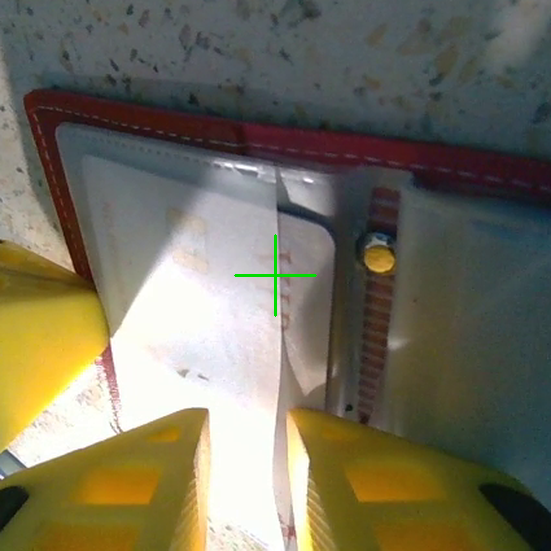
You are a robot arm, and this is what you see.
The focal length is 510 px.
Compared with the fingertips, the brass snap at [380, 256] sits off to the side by 1.8 cm right.
